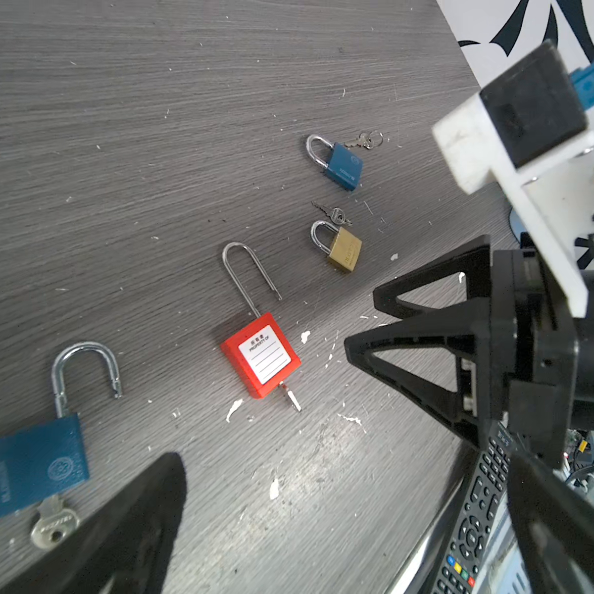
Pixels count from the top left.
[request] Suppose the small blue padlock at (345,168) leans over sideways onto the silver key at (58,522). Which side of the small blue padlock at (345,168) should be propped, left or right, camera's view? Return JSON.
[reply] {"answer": "left"}
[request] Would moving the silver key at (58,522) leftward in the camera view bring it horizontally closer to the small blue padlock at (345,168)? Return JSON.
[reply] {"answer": "no"}
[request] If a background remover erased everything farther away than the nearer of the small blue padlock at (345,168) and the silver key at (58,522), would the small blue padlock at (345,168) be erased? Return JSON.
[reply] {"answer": "yes"}
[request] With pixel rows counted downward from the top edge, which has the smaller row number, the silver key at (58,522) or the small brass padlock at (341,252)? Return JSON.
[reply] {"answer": "the small brass padlock"}
